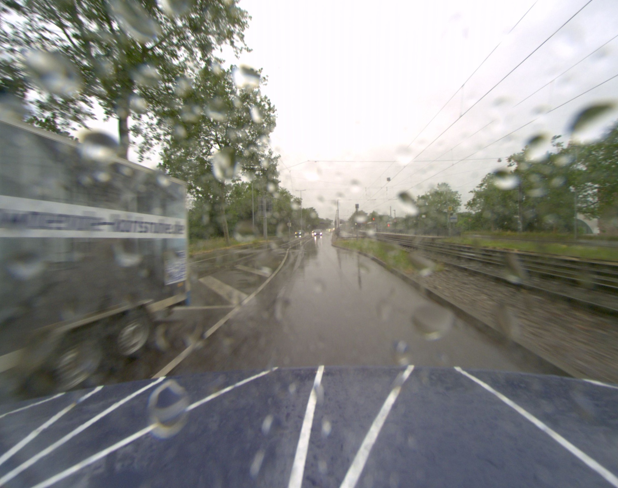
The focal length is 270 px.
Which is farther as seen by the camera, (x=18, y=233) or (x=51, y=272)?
(x=51, y=272)

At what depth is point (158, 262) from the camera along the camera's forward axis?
4319 millimetres

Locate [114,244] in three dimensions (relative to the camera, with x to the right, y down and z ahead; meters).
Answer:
(-2.45, 0.00, 3.50)

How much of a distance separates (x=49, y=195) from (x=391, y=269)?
8.61m

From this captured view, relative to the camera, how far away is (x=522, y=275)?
7568 millimetres

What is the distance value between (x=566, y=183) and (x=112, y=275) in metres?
44.3

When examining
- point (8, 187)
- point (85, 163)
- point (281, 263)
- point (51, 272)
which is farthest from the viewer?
point (281, 263)

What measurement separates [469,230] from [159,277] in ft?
189

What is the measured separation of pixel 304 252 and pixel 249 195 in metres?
48.3

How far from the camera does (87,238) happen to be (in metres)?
3.14

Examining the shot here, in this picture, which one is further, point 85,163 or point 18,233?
point 85,163

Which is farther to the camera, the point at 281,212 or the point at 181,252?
the point at 281,212

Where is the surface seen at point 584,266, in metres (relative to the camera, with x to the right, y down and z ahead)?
(9.61, 0.79, 8.77)

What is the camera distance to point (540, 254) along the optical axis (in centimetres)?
1222

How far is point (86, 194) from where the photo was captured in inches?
123

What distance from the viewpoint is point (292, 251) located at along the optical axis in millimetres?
21135

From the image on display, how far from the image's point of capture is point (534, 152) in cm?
3213

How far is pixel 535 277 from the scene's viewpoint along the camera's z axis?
7.17m

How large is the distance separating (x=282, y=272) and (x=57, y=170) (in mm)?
8558

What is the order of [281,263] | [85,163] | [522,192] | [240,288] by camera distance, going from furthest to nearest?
[522,192] → [281,263] → [240,288] → [85,163]

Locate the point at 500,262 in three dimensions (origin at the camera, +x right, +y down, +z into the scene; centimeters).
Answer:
(721, 68, 965)

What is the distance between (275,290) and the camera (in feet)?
25.4

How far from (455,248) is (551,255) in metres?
6.32
